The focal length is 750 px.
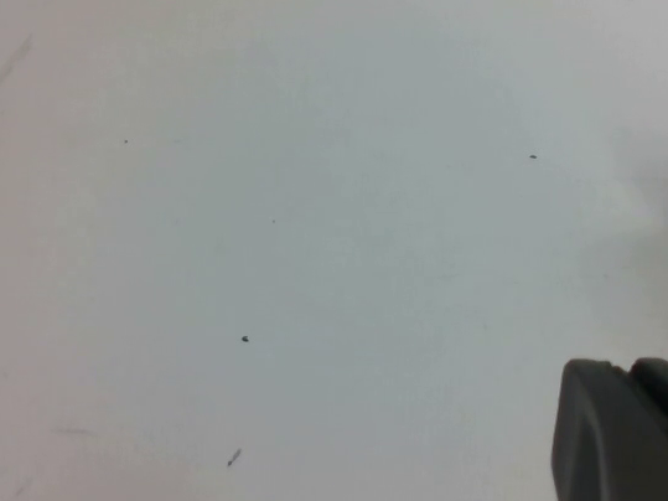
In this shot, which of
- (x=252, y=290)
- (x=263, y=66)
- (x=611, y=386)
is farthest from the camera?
(x=263, y=66)

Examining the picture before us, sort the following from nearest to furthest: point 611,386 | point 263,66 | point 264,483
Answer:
1. point 611,386
2. point 264,483
3. point 263,66

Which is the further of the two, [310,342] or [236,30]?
[236,30]

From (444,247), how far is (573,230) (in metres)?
0.05

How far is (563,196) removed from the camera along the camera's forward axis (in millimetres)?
333

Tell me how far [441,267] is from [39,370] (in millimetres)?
171

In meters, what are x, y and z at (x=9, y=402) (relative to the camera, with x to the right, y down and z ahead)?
(-0.129, 0.060, 0.302)

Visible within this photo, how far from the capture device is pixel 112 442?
285 millimetres

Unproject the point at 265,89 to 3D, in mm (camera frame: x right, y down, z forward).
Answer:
(-37, -88, 415)

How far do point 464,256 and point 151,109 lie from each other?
7.80 inches

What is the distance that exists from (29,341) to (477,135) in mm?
225

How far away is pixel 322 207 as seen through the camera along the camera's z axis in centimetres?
35.0

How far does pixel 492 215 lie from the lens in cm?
33.1

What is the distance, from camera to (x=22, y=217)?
37.0cm

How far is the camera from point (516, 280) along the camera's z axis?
1.005ft

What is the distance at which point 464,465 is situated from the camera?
0.26 meters

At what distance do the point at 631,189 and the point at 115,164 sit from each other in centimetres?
24.8

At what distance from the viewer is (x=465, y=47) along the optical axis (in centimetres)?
41.8

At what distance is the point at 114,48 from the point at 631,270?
0.32 meters

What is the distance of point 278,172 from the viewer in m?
0.37

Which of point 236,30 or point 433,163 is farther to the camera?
point 236,30

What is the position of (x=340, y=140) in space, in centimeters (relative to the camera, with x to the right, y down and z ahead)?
(0.3, -5.5, 38.0)

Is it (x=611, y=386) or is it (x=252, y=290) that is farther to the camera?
(x=252, y=290)
